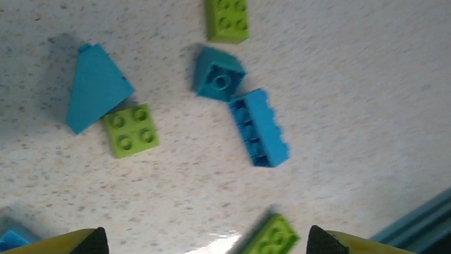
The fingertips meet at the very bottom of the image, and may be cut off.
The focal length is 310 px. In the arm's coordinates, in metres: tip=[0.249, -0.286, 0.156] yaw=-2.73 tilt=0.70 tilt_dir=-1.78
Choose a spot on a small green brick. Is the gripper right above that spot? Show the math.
Small green brick: pixel (131, 130)
Spot straight below the gripper: (122, 195)
Offset right in the image ≈ 0.003 m
Offset up in the image ≈ 0.046 m
Image right, in the arm's axes = (cos(yaw), sin(yaw)) = (cos(-2.73), sin(-2.73)) = (-0.916, -0.400)
Image up, in the arm's axes = (-sin(yaw), cos(yaw)) = (0.400, -0.916)
Move = offset right * image right + offset up * image up = 0.003 * (-0.916, -0.400) + 0.046 * (0.400, -0.916) = (0.016, -0.043) m
New position = tip + move = (0.249, -0.286) + (0.016, -0.043) = (0.265, -0.329) m
Distance to move = sqrt(0.016^2 + (-0.043)^2) = 0.046 m
Lined up (within 0.02 m)? 0.046 >= 0.02, so no
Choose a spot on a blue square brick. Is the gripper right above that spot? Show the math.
Blue square brick: pixel (218, 74)
Spot straight below the gripper: (122, 195)
Offset right in the image ≈ 0.068 m
Offset up in the image ≈ 0.093 m
Image right, in the arm's axes = (cos(yaw), sin(yaw)) = (cos(-2.73), sin(-2.73)) = (-0.916, -0.400)
Image up, in the arm's axes = (-sin(yaw), cos(yaw)) = (0.400, -0.916)
Move = offset right * image right + offset up * image up = 0.068 * (-0.916, -0.400) + 0.093 * (0.400, -0.916) = (-0.025, -0.112) m
New position = tip + move = (0.249, -0.286) + (-0.025, -0.112) = (0.224, -0.398) m
Distance to move = sqrt((-0.025)^2 + (-0.112)^2) = 0.115 m
Lined up (within 0.02 m)? 0.115 >= 0.02, so no
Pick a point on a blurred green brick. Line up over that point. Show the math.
Blurred green brick: pixel (265, 250)
Spot straight below the gripper: (122, 195)
Offset right in the image ≈ 0.120 m
Offset up in the image ≈ -0.052 m
Image right, in the arm's axes = (cos(yaw), sin(yaw)) = (cos(-2.73), sin(-2.73)) = (-0.916, -0.400)
Image up, in the arm's axes = (-sin(yaw), cos(yaw)) = (0.400, -0.916)
Move = offset right * image right + offset up * image up = 0.120 * (-0.916, -0.400) + (-0.052) * (0.400, -0.916) = (-0.131, 0.000) m
New position = tip + move = (0.249, -0.286) + (-0.131, 0.000) = (0.118, -0.286) m
Distance to move = sqrt((-0.131)^2 + 0.000^2) = 0.131 m
Lined up before moving (within 0.02 m)? 0.131 >= 0.02, so no
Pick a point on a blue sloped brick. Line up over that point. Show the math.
Blue sloped brick: pixel (95, 88)
Spot straight below the gripper: (122, 195)
Offset right in the image ≈ -0.024 m
Offset up in the image ≈ 0.070 m
Image right, in the arm's axes = (cos(yaw), sin(yaw)) = (cos(-2.73), sin(-2.73)) = (-0.916, -0.400)
Image up, in the arm's axes = (-sin(yaw), cos(yaw)) = (0.400, -0.916)
Move = offset right * image right + offset up * image up = -0.024 * (-0.916, -0.400) + 0.070 * (0.400, -0.916) = (0.050, -0.055) m
New position = tip + move = (0.249, -0.286) + (0.050, -0.055) = (0.299, -0.341) m
Distance to move = sqrt(0.050^2 + (-0.055)^2) = 0.074 m
Lined up before moving (within 0.02 m)? 0.074 >= 0.02, so no
